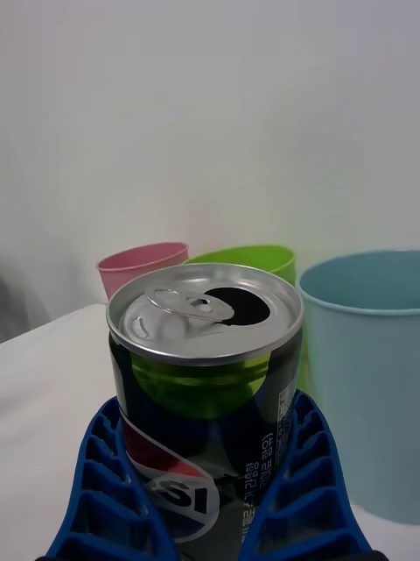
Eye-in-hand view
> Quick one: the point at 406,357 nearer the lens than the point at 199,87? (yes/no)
yes
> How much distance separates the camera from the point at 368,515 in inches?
about 13.2 in
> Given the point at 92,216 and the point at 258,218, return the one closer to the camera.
the point at 258,218
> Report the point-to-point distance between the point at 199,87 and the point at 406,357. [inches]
about 19.8 in
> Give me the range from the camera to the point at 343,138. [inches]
about 17.2 in
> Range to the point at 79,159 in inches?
about 34.0 in
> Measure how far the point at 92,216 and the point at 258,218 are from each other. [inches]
about 20.9 in
